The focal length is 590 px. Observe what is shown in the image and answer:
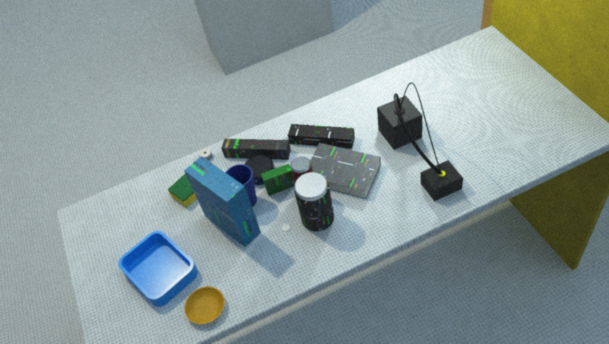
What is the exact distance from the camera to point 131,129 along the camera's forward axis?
112.18 inches

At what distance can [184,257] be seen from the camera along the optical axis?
1.473m

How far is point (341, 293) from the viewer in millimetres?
2143

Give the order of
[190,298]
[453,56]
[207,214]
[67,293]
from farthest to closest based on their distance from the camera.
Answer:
1. [67,293]
2. [453,56]
3. [207,214]
4. [190,298]

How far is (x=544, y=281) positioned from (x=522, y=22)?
35.71 inches

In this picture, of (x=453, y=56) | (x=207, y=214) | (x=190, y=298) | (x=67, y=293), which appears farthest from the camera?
(x=67, y=293)

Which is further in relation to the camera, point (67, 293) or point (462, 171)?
point (67, 293)

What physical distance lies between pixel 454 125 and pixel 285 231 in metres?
0.571

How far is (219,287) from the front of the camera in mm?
1434

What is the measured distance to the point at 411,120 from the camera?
1.568 m

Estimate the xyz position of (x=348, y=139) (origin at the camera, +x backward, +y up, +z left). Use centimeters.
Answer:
(-162.6, 9.0, -12.2)

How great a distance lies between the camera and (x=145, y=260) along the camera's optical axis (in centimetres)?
151.0

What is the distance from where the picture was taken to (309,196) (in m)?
1.387

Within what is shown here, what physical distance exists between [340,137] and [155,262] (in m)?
0.597

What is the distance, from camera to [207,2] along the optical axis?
267.1cm

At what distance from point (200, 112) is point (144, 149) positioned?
0.321 meters

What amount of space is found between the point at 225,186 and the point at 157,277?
31.1 centimetres

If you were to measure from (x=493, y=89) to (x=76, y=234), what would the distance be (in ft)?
4.099

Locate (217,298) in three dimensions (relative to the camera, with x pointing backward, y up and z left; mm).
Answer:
(-1407, -303, 207)

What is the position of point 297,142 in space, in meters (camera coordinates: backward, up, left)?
(-1.684, 0.085, 0.020)

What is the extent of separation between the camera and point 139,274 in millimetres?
1485

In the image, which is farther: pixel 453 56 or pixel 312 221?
pixel 453 56

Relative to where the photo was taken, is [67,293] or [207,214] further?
[67,293]
